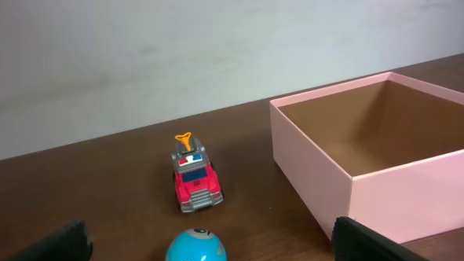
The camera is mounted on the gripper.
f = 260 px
(1) The toy truck at 199,193 is the goal: which vertical direction on screen gets the blue ball at 195,255 there?
Solution: up
(2) which way from the gripper is the blue ball at 195,255 in the image, left or right?
Solution: left
(3) Does going left move the gripper away from the toy truck at 199,193?
Solution: no
